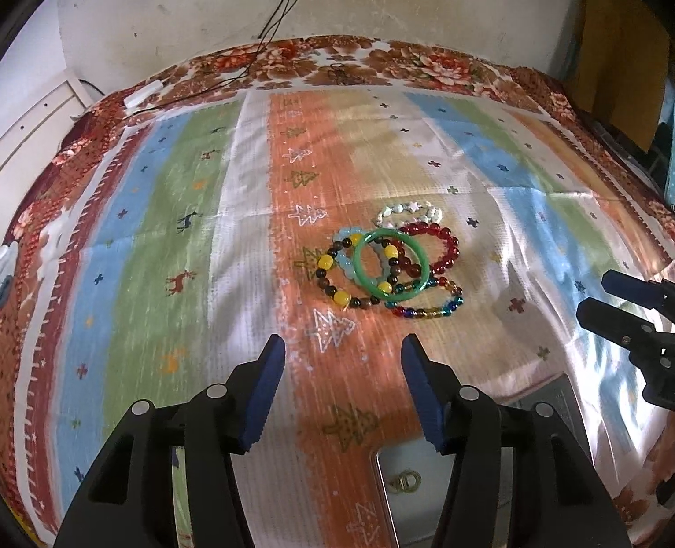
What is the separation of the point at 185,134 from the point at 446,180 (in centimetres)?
47.9

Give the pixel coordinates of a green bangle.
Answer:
(389, 265)

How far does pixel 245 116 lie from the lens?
17.37 inches

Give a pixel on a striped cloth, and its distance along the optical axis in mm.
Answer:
(161, 231), 277 mm

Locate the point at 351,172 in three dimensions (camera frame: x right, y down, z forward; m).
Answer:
(0.018, -0.136, 0.342)

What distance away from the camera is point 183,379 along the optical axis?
186 mm

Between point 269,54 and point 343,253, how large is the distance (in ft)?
2.661

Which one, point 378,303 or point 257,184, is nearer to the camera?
point 378,303

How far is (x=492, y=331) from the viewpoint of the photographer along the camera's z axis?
22.1 cm

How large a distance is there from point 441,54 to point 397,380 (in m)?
1.001

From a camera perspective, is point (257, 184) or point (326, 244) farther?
point (257, 184)

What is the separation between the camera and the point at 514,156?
1.335 feet

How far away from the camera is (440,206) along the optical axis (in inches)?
12.10

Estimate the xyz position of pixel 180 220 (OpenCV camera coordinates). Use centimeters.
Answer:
(-19.1, -6.6, 28.6)

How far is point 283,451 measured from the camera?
16.2 centimetres

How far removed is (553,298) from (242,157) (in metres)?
0.460

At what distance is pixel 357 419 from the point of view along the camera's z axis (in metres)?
0.180

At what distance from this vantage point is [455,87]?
24.46 inches

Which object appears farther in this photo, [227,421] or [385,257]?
[385,257]
